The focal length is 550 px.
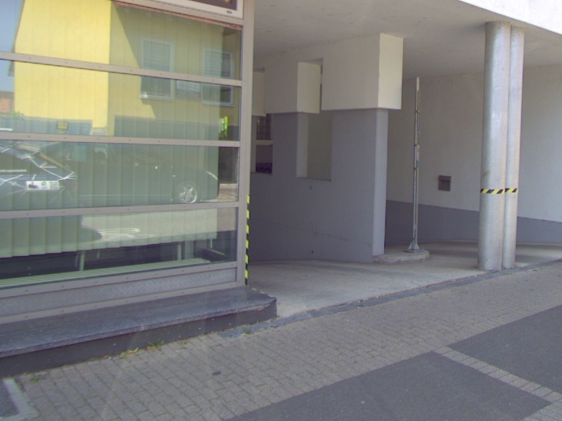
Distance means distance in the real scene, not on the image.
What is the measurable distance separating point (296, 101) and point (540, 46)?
3909mm

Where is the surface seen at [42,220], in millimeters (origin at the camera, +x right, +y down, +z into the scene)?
(-1782, 65, 4285)

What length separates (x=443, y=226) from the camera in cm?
1163

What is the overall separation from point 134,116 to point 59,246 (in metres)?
1.14

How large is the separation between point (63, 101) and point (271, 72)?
231 inches

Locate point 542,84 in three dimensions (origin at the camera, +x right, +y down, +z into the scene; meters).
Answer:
(4.82, -2.22, 9.61)

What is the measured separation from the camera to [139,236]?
474 cm

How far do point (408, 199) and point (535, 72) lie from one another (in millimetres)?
3895

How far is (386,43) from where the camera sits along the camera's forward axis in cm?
750

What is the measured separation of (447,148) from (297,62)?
4.24 m

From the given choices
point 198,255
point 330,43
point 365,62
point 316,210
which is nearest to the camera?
point 365,62

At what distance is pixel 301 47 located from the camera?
885 cm

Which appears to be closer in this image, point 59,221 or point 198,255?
point 59,221

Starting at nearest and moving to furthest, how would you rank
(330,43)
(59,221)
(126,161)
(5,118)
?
(5,118)
(59,221)
(126,161)
(330,43)

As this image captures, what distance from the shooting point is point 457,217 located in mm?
11339

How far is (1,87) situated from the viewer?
12.8ft

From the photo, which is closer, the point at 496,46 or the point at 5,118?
the point at 5,118

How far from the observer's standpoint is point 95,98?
4390mm

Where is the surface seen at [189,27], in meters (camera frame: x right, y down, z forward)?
(-0.80, -1.55, 4.77)

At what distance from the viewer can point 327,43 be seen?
27.4 ft

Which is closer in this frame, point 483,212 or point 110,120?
point 110,120

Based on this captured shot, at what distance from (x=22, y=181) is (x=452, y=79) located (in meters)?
9.30

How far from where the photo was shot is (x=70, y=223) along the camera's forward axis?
4405 mm
